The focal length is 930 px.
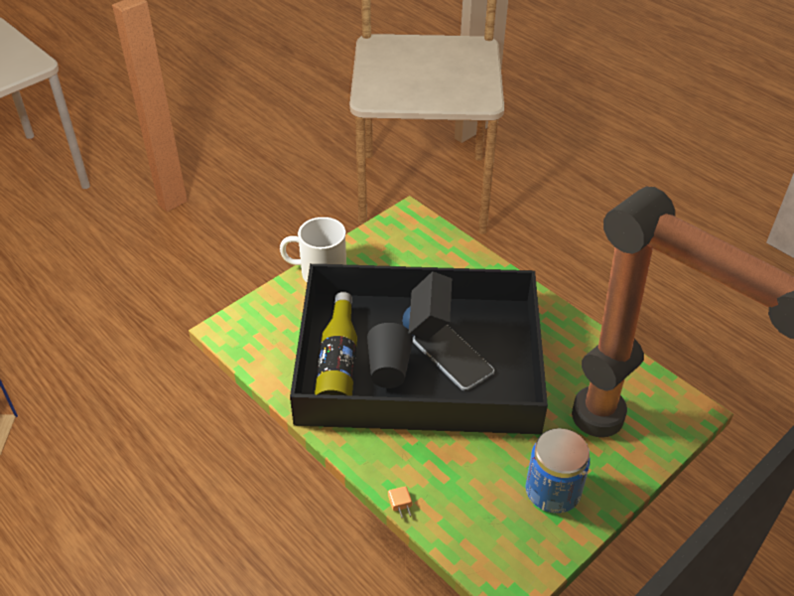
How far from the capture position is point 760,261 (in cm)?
118.7

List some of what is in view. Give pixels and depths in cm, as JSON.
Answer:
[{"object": "phone", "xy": [456, 358], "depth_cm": 158.4}, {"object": "mug", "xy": [318, 237], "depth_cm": 173.2}]

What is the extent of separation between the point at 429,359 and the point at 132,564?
1001 mm

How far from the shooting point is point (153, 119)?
9.063 feet

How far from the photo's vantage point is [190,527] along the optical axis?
2.208 metres

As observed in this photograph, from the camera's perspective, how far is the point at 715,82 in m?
3.551

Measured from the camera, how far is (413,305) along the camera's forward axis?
5.136ft

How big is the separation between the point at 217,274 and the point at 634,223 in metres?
1.831

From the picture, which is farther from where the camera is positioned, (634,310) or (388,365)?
(388,365)

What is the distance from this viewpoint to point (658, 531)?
7.244ft

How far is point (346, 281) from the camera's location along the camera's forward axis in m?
1.672

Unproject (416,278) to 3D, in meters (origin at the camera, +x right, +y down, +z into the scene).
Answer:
(0.035, -0.035, 1.660)

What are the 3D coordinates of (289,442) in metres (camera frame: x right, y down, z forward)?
(-0.276, 0.370, 2.380)

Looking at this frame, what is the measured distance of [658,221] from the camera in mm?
1195

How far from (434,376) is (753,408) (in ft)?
4.174

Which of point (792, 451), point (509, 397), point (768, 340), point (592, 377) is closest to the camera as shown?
point (792, 451)

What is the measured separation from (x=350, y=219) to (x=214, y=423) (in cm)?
87.5

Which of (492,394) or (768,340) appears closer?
(492,394)
